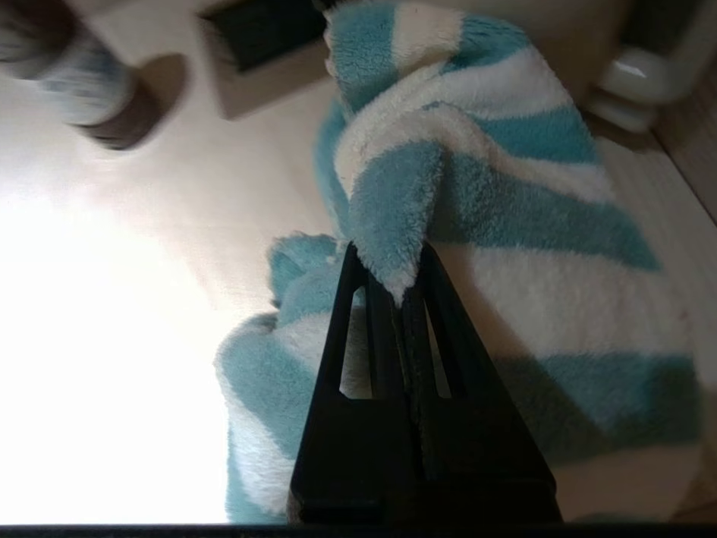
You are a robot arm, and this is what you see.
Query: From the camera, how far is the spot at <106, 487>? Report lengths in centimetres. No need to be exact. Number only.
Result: 33
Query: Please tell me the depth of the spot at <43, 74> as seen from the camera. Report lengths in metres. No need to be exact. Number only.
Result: 0.33
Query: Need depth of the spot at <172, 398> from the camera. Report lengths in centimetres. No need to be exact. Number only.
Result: 34
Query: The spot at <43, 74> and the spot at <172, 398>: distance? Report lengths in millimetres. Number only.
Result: 241
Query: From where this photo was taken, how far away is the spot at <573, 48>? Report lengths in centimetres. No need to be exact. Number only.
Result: 24
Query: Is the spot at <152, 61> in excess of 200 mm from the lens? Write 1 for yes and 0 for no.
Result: 1
